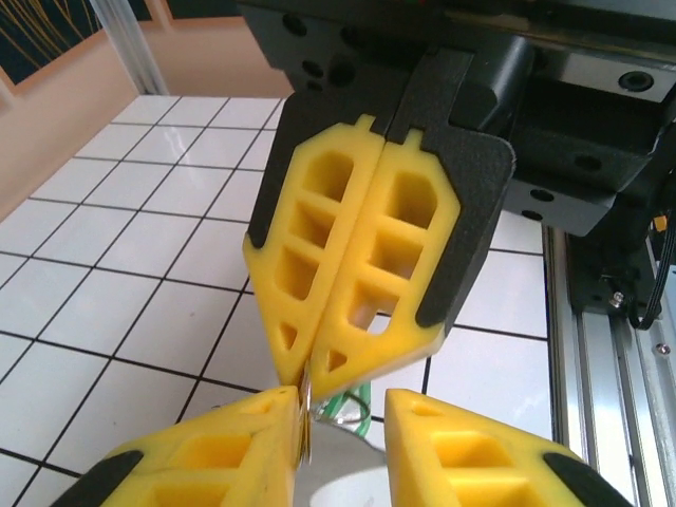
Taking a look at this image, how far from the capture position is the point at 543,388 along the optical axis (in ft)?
1.109

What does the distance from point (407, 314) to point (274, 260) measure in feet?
0.110

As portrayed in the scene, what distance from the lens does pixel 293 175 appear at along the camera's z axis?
96 millimetres

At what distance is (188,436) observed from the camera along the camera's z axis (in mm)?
69

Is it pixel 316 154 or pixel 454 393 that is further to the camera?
pixel 454 393

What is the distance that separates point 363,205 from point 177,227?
1.578ft

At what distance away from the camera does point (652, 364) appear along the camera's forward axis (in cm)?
33.8

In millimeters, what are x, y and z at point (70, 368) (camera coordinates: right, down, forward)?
(-262, 110, 407)

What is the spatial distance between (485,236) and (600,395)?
1.067 ft

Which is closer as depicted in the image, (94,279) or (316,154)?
(316,154)

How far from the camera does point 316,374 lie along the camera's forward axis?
0.313ft

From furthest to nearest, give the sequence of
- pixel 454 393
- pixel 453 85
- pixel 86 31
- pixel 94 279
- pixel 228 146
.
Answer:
pixel 86 31
pixel 228 146
pixel 94 279
pixel 454 393
pixel 453 85

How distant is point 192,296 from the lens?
44.8 centimetres

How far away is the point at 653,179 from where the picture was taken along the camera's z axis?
1.040 feet

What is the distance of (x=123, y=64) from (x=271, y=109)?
13.17 inches

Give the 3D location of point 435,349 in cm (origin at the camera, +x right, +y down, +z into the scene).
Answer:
(2.2, 2.0, 9.1)

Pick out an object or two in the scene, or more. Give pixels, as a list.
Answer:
- keys [357, 406]

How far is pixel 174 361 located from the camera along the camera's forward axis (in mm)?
398
